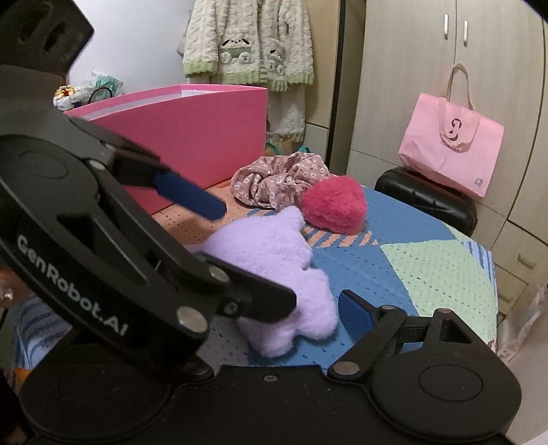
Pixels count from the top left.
<question>What's the depth of the pink box at 192,136 in this frame?</question>
<answer>It's 23.4 cm away.</answer>
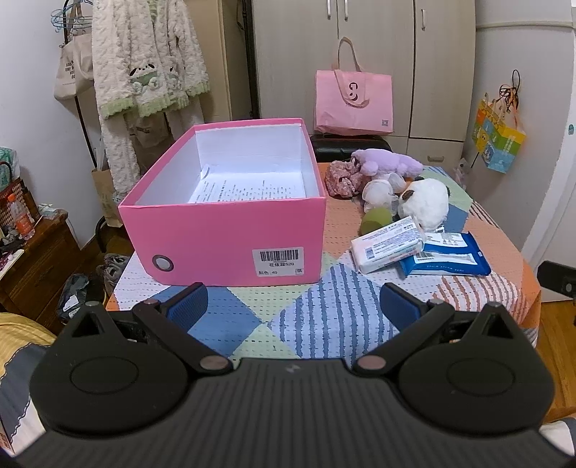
<question>What's the depth of the white wipes pack at 387,248 in this frame?</question>
<answer>It's 28.0 cm away.</answer>
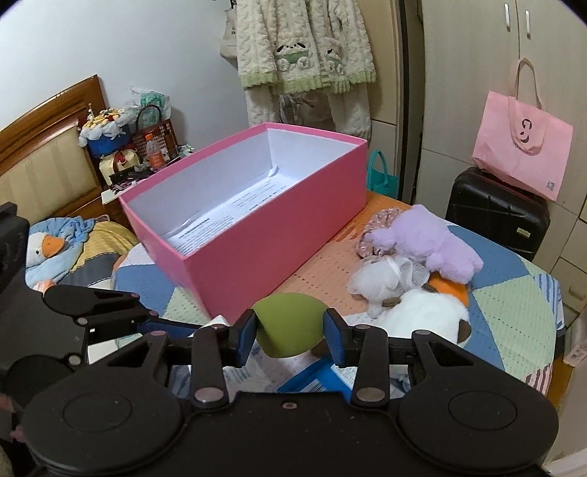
<question>What's the depth of the sponge ball at 288,325 in this frame?</question>
<answer>It's 14.0 cm away.</answer>
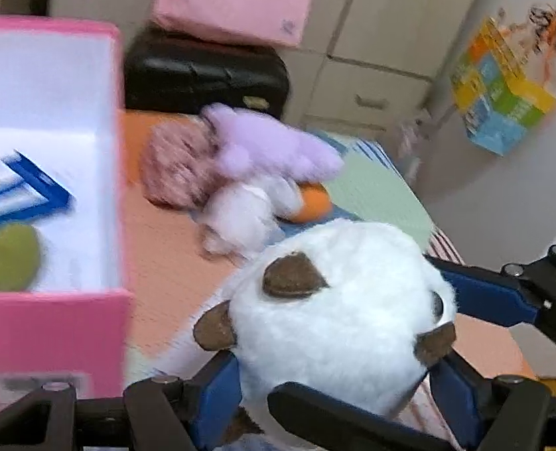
<question>What's the depth of the small white plush at 242,219 in this frame?</question>
<answer>It's 34.3 cm away.</answer>
